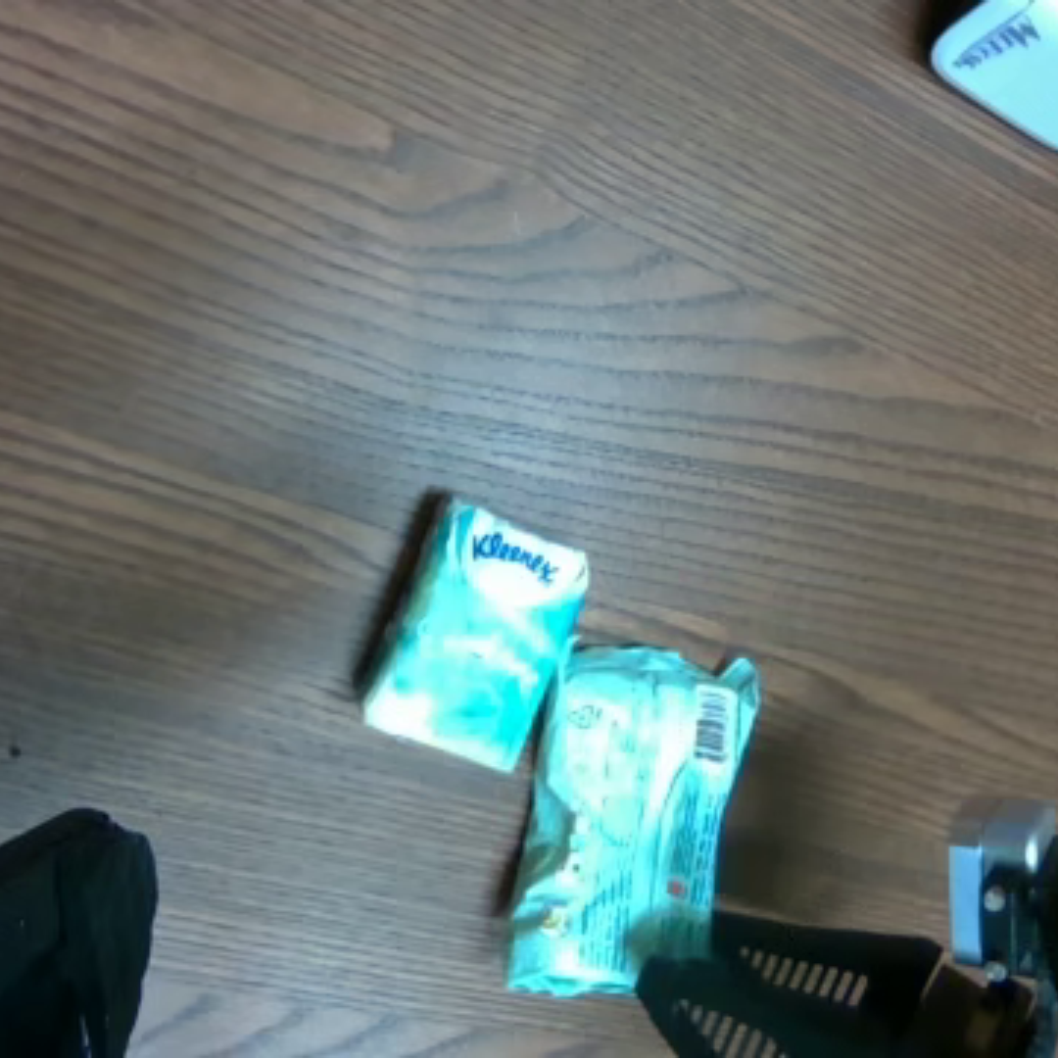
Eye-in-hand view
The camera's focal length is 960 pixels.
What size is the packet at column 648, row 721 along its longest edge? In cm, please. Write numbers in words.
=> Twelve centimetres
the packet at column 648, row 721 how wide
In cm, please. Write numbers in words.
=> Six centimetres
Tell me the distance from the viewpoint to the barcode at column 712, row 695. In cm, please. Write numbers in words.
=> Thirty-three centimetres
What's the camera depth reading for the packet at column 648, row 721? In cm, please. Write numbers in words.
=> Thirty-two centimetres
